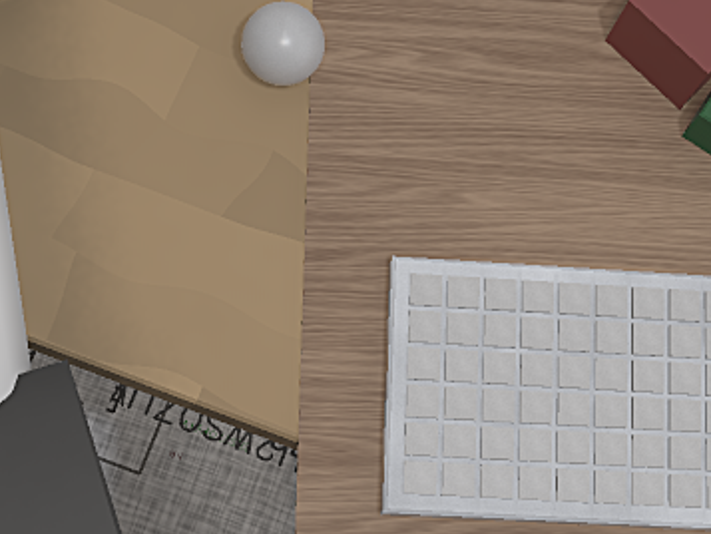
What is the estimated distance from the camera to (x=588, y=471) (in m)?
0.873

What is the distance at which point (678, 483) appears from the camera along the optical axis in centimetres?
87.5

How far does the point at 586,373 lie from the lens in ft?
2.905

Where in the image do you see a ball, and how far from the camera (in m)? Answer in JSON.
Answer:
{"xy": [283, 42], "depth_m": 0.889}

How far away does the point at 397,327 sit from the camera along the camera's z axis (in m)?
0.886

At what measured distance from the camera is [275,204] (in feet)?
2.995

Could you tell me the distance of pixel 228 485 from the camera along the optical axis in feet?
5.963

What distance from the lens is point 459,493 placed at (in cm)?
86.5
